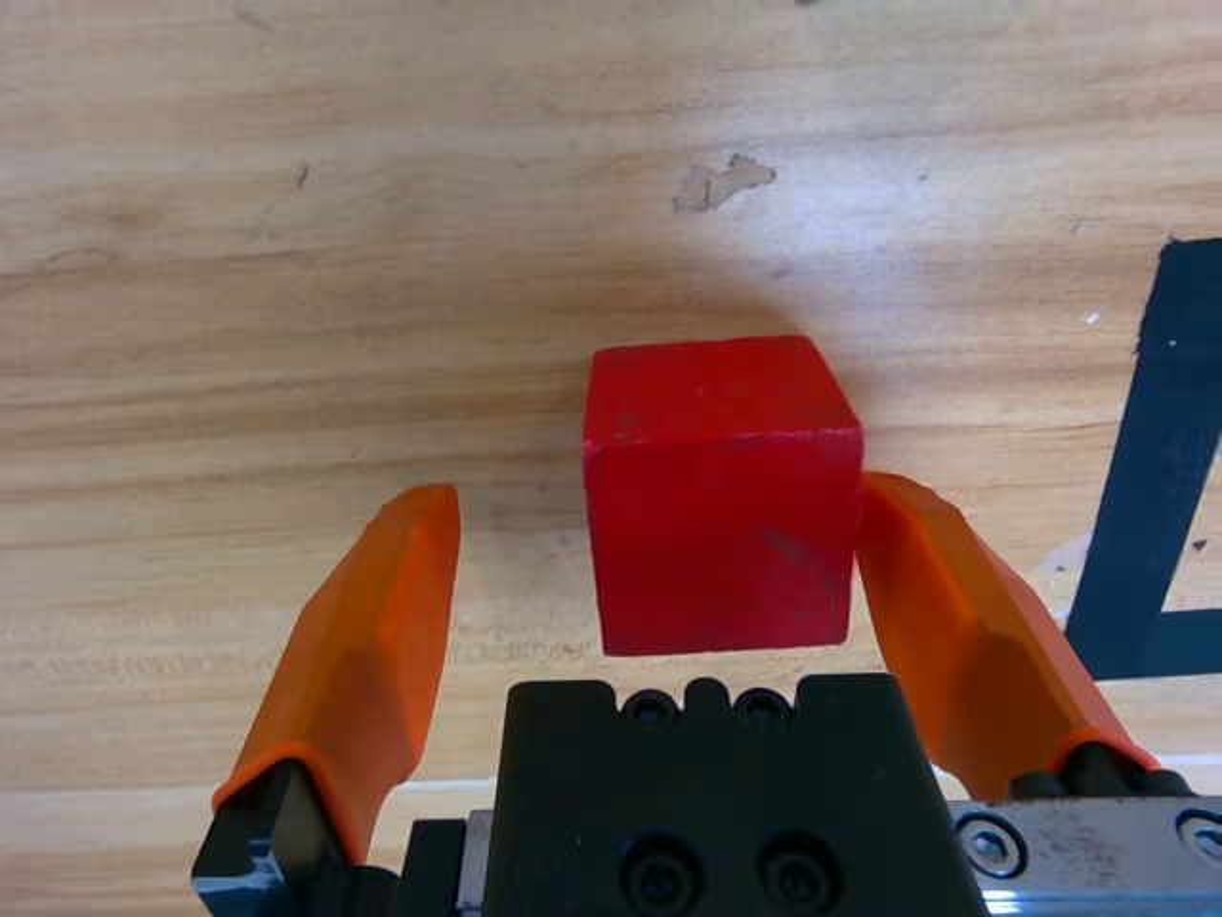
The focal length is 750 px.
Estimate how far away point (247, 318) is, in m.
0.140
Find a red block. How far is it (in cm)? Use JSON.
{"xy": [722, 444], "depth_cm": 10.1}
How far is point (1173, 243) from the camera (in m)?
0.129
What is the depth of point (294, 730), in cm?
8.5
